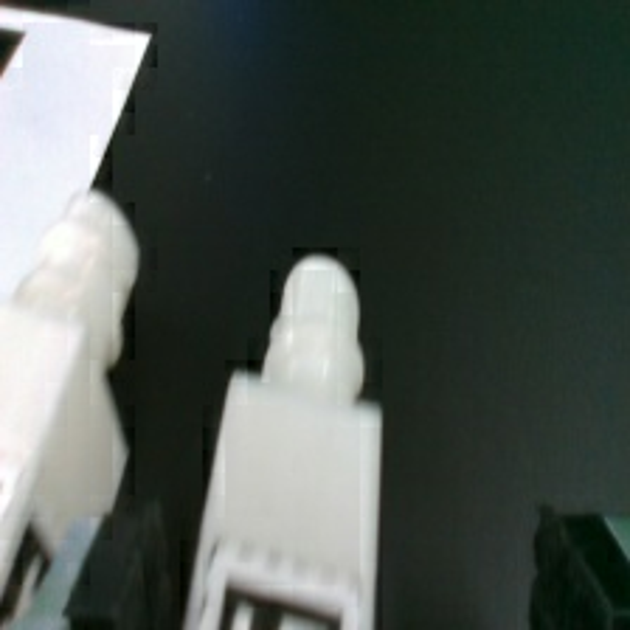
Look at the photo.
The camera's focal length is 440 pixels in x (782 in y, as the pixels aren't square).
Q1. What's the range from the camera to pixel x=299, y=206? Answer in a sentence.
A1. The distance between the lens and pixel x=299, y=206 is 15cm.

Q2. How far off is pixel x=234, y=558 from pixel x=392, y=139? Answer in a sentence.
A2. distance from pixel x=392, y=139 to pixel x=234, y=558 is roughly 12cm

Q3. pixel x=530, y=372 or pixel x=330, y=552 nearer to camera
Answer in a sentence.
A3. For pixel x=530, y=372 versus pixel x=330, y=552, closer to the camera is pixel x=330, y=552.

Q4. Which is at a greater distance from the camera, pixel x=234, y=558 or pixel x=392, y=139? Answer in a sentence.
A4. Between pixel x=234, y=558 and pixel x=392, y=139, the greater distance from the camera belongs to pixel x=392, y=139.

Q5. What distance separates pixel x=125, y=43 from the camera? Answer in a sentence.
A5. The camera is separated from pixel x=125, y=43 by 18cm.

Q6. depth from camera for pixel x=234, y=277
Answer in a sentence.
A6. The camera is separated from pixel x=234, y=277 by 14cm.

